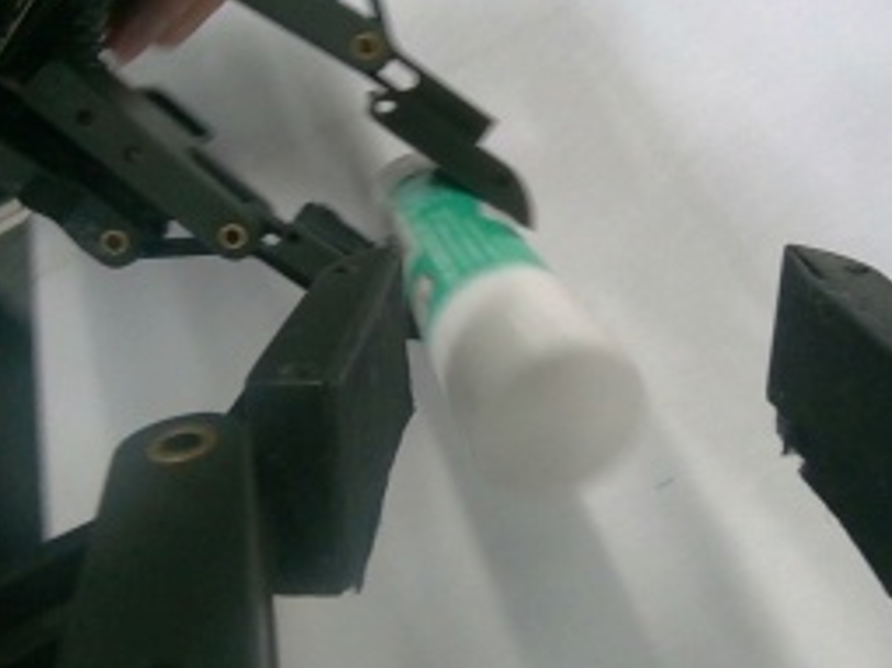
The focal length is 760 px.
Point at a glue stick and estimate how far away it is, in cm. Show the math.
Pixel: (543, 382)
Edges: (437, 369), (549, 273)
Span in pixels = √((549 − 437)² + (369 − 273)²) = 148 px
Actual span ≈ 2.4 cm
Depth = focal length × actual span / span in pixels = 760 × 2.4 / 148 = 12.3 cm
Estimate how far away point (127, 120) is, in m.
0.140
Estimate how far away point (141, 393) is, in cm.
22.0
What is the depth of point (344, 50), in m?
0.146
